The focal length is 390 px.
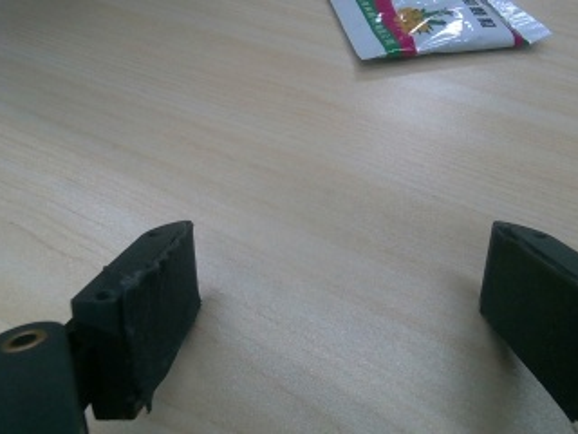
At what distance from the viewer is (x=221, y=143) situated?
5.43 inches

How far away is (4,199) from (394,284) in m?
0.123

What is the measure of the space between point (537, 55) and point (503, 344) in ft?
0.436

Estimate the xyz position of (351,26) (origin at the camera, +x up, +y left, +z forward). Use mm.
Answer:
(84, -28, 172)

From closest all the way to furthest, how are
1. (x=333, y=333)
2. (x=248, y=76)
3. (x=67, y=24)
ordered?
(x=333, y=333)
(x=248, y=76)
(x=67, y=24)

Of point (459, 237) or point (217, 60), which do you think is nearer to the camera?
point (459, 237)

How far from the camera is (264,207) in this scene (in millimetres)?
122

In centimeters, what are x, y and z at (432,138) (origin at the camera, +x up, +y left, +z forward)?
(2.8, -5.1, 13.7)

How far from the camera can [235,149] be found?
136 millimetres

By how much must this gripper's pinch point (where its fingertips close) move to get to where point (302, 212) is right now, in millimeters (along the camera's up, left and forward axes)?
(8, 9, 8)

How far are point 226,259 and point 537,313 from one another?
76 millimetres

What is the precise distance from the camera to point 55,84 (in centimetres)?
16.0

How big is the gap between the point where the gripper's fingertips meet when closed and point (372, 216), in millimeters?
16

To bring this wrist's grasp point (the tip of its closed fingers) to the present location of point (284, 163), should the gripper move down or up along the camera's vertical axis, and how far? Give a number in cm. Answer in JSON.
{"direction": "up", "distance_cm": 2.4}

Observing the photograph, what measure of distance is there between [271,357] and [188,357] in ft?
0.067

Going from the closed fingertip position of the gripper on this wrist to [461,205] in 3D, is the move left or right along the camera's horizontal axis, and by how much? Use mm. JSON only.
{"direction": "right", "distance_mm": 41}

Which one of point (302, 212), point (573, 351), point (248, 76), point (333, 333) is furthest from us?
point (248, 76)

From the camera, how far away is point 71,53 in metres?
0.172

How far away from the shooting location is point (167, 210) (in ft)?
0.400

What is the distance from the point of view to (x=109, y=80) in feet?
0.524

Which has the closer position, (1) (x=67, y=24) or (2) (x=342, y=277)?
(2) (x=342, y=277)

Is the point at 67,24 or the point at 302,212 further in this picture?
the point at 67,24

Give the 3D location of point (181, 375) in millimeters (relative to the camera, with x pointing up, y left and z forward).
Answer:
(-38, 26, 95)

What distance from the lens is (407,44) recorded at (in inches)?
6.24

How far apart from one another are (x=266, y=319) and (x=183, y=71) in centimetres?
11.1

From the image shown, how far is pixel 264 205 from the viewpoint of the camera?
0.401 feet

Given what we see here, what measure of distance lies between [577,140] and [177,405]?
6.01 inches
